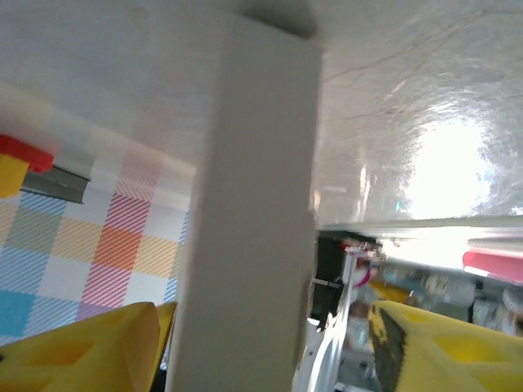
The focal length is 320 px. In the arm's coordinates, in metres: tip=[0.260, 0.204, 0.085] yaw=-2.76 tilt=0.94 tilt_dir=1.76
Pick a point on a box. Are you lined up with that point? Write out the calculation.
Box: at (253, 245)
Where the gripper would land if lowered vertically: (318, 78)
Error right in the image ≈ -0.006 m
Error up in the image ≈ 0.019 m (as if seen from straight overhead; perspective puts the point's pixel below the landing spot)
Image right, in the arm's axes = (cos(yaw), sin(yaw)) = (cos(-2.76), sin(-2.76)) = (-0.928, -0.372)
Image up, in the arm's axes = (-sin(yaw), cos(yaw)) = (0.372, -0.928)
Move = error right × image right + error up × image up = -0.006 × (-0.928, -0.372) + 0.019 × (0.372, -0.928) = (0.013, -0.015) m
Target = tip + move = (0.260, 0.204) + (0.013, -0.015) = (0.273, 0.189) m
Length of the move = √(0.013² + (-0.015)²) = 0.01985 m
Lined up (within 0.02 m)? 0.01985 < 0.02, so yes
